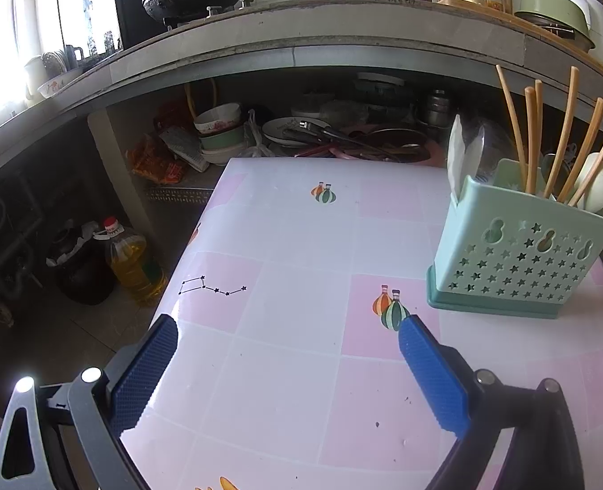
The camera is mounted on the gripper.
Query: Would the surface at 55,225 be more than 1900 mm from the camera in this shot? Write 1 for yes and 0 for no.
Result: 0
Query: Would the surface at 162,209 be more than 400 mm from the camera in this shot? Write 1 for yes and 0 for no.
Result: 1
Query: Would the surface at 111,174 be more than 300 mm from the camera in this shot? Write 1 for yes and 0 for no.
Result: 1
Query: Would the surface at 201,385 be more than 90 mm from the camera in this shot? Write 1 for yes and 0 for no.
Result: 1
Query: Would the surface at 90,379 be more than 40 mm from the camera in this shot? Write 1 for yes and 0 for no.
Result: 1
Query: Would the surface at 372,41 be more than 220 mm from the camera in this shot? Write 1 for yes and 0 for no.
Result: 1
